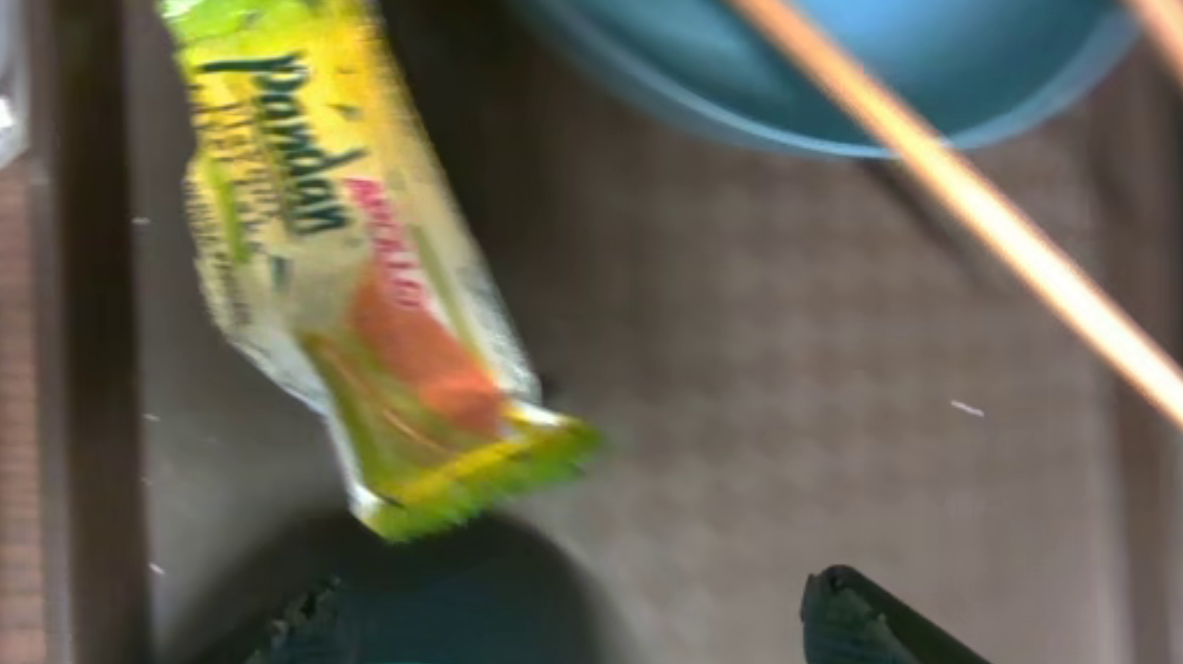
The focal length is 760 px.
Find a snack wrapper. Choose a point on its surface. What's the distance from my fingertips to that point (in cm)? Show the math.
Where the fingertips would meet: pixel (564, 610), depth ≈ 9.5 cm
Snack wrapper: pixel (348, 288), depth ≈ 17.0 cm
Forward = object depth − fingertip depth = 17.0 − 9.5 = 7.5 cm
Right of the fingertips ≈ -5.0 cm
Down from the fingertips ≈ -4.6 cm
Straight-line distance = √(forward² + right² + down²) = √(7.5² + (-5.0)² + (-4.6)²) = 10.1 cm
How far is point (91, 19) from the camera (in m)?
0.16
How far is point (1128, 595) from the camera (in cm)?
23.7
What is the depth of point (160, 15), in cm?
16.6
